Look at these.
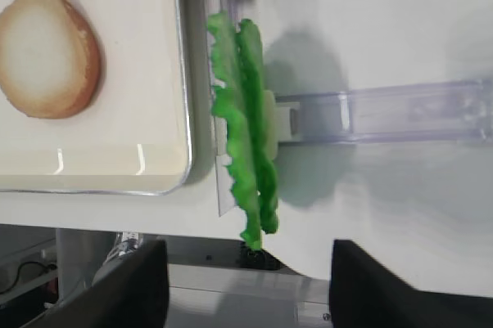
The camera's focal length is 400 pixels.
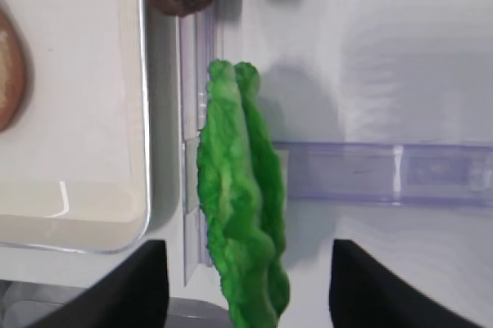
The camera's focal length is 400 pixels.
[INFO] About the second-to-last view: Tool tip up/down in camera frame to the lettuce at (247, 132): Up.
